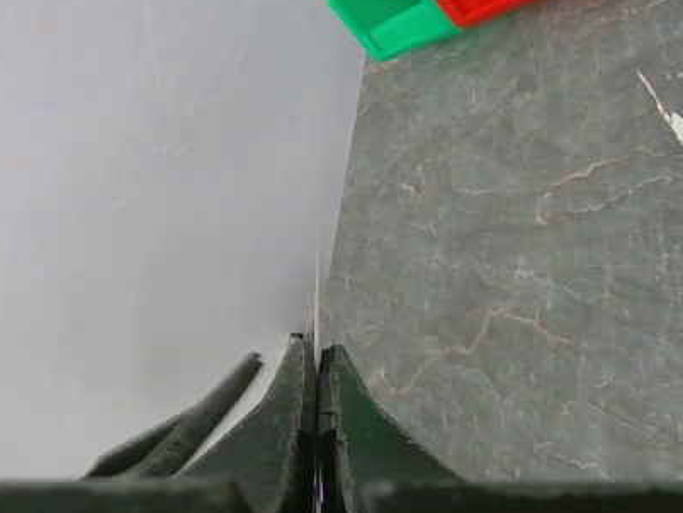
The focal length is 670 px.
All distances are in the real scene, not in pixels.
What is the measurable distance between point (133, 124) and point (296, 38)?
0.614 feet

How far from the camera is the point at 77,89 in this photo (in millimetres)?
631

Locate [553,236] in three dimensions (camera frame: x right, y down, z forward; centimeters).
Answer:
(12.6, -1.1, 39.9)

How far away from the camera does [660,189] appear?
332 millimetres

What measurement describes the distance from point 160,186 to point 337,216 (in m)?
0.186

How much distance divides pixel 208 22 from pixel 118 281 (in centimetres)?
28.0

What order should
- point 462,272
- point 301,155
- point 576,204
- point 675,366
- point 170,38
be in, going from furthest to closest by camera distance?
point 301,155 → point 170,38 → point 462,272 → point 576,204 → point 675,366

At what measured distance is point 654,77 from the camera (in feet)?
1.113

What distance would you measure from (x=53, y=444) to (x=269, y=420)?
0.730 metres

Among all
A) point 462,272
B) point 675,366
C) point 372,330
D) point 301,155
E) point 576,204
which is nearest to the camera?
point 675,366

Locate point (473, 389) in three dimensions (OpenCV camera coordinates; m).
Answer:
(0.092, 0.093, 0.463)

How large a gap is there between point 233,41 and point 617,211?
44.6cm

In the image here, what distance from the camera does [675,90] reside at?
327mm

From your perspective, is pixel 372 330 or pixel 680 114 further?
pixel 372 330

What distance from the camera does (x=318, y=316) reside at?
2.498 feet

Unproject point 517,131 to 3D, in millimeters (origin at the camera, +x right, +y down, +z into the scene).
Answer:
(114, -81, 436)

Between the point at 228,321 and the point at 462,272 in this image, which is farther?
the point at 228,321

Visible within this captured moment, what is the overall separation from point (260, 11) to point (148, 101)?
0.143 metres

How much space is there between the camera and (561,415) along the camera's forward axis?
384mm

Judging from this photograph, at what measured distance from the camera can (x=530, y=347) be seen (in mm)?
412

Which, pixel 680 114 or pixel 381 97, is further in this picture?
pixel 381 97

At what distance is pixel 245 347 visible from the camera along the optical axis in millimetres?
781

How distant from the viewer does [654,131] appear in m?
0.337
